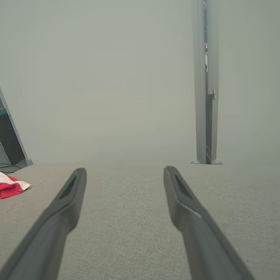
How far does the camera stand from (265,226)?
0.884ft

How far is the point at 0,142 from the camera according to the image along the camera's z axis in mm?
1544

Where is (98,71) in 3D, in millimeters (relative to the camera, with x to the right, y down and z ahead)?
(-165, -271, 758)

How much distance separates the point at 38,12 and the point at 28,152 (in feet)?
2.349

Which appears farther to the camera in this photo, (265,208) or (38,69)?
(38,69)

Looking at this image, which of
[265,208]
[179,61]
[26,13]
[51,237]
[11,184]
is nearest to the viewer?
[51,237]

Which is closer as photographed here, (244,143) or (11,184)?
(11,184)

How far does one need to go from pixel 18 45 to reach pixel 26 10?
15.5cm

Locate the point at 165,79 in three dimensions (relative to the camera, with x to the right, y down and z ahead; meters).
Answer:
(0.089, -0.213, 0.695)

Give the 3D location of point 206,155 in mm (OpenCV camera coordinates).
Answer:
(253, 58, 763)

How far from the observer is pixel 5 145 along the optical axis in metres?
1.598

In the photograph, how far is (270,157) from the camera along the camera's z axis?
68.5 centimetres

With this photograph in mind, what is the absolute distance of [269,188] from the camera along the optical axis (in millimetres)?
355

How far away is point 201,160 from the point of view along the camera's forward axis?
0.766m

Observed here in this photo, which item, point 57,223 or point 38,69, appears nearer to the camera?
point 57,223

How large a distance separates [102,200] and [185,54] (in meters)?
0.535

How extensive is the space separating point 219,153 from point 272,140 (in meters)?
0.164

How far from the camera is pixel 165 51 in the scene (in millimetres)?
662

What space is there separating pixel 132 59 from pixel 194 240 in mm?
714

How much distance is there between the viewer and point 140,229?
28.5cm

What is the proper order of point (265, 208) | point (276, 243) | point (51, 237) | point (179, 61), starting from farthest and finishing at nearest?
1. point (179, 61)
2. point (265, 208)
3. point (276, 243)
4. point (51, 237)

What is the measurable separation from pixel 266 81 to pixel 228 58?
13.3cm

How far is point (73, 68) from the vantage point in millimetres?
784
